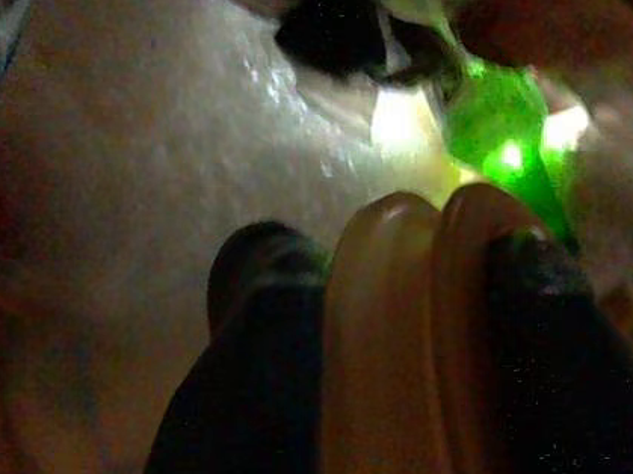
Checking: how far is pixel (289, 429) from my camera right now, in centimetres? 6.1 centimetres, roughly.
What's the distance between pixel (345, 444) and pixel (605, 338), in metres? About 0.032 metres, straight-line.
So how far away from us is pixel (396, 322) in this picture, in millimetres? Roughly 76 millimetres.
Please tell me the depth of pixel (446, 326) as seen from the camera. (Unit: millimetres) Pixel (446, 326) sits about 72 millimetres away.
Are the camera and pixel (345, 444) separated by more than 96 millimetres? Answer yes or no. no
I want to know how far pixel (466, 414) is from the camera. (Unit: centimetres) About 6.5 centimetres from the camera.
